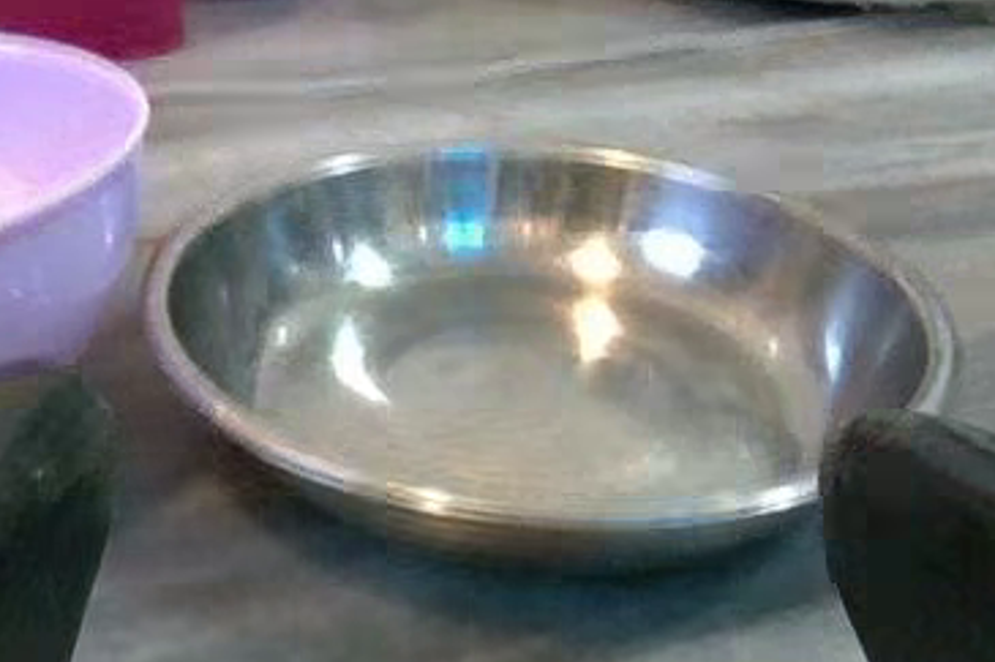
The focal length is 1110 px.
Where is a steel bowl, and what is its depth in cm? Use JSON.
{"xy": [565, 358], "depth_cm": 25.9}
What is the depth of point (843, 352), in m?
0.24
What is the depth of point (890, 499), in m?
0.09
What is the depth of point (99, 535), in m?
0.10
